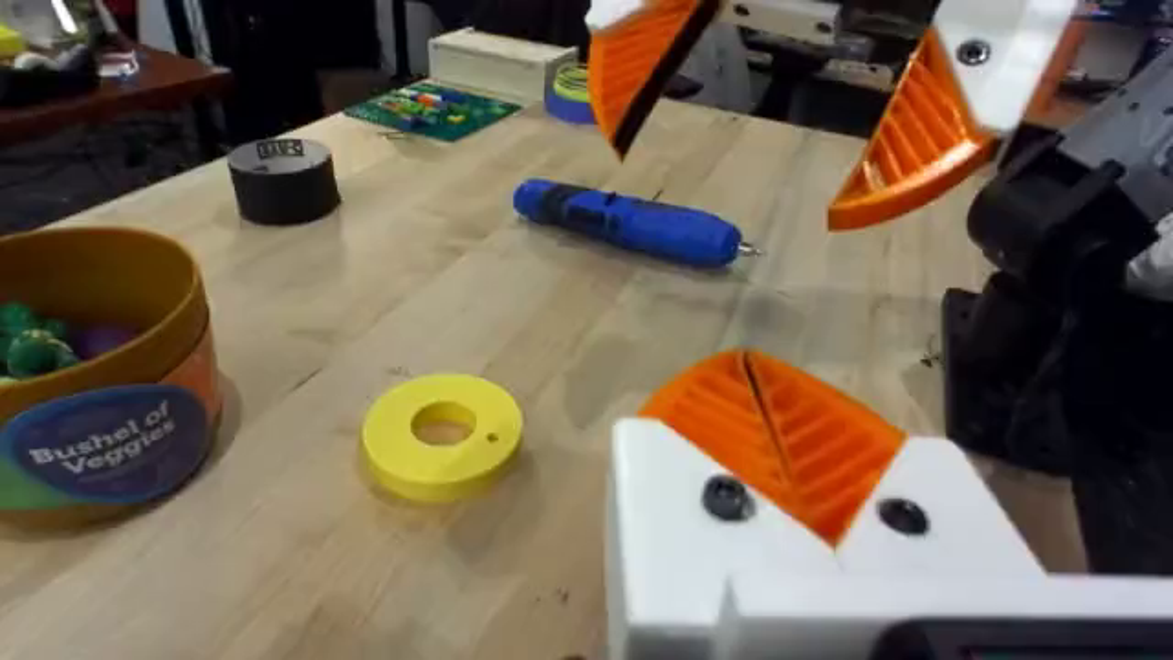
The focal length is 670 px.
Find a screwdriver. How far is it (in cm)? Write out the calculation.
Pixel: (625, 222)
Opposite edges: (514, 200), (741, 248)
Span in the image = sqrt((741 - 514)^2 + (248 - 200)^2) = 232 px
Actual span ≈ 20.6 cm
Depth = focal length * actual span / span in the image = 670 * 20.6 / 232 = 59.5 cm
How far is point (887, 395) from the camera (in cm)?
45.3
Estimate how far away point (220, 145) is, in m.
2.06
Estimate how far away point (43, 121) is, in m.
1.07
